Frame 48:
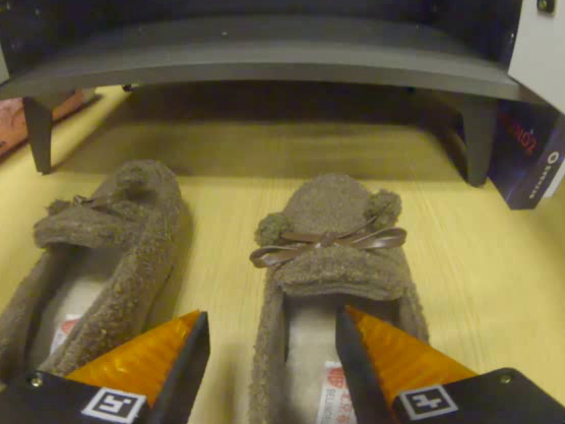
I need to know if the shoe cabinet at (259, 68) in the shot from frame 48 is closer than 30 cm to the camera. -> yes
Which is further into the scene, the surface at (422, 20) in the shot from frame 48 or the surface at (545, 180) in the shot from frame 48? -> surface at (422, 20) in the shot from frame 48
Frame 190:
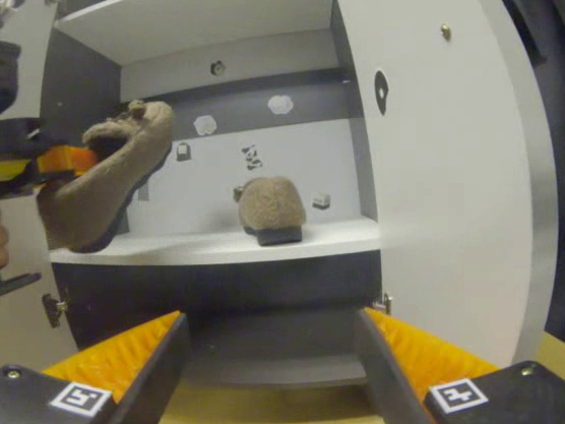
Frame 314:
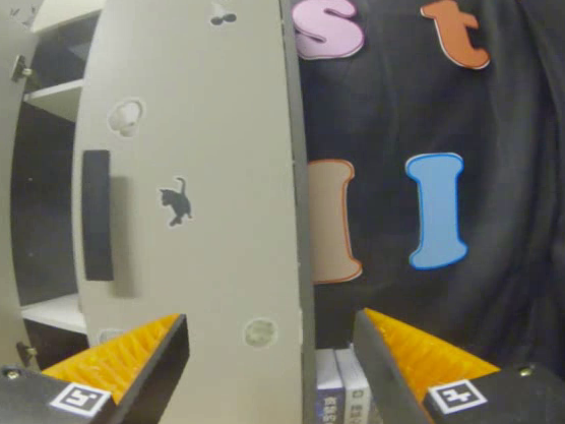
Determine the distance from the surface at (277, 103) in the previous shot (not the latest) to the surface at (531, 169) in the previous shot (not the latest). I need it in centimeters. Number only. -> 58.9
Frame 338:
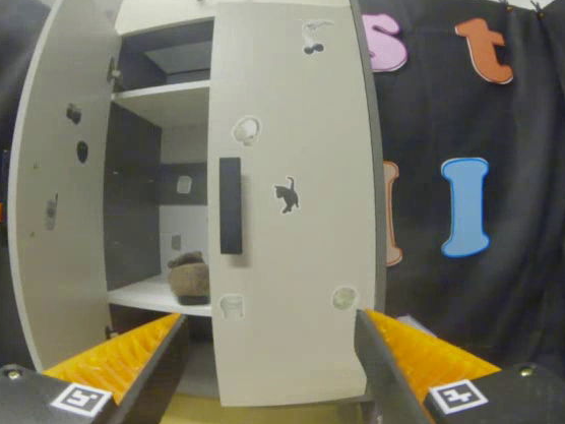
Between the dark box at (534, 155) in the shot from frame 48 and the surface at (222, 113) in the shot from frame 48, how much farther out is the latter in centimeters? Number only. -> 14.6
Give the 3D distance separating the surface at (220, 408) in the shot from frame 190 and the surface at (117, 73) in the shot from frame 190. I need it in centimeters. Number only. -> 80.0
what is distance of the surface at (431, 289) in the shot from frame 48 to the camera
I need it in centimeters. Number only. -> 19.9
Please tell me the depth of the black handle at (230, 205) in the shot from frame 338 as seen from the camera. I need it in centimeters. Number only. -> 42.5
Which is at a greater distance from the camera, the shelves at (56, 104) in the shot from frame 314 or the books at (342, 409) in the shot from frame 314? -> shelves
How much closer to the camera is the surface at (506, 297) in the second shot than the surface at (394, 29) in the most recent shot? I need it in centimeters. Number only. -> 68.6
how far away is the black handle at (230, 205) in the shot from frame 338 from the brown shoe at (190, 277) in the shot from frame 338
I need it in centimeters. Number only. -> 22.4
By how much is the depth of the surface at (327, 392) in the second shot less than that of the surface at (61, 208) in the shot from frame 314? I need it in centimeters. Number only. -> 15.3
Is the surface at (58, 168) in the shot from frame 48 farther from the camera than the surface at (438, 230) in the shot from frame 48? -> yes
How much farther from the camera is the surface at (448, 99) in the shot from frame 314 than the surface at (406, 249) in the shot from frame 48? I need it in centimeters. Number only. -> 47.9
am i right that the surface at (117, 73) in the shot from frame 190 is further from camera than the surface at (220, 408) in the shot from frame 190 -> yes
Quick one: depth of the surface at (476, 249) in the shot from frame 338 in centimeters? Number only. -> 81.7
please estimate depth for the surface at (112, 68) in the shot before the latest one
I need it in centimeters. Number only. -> 31.8
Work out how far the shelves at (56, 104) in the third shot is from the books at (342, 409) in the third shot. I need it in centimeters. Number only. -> 78.8
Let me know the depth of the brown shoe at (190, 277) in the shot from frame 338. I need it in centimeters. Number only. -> 56.6
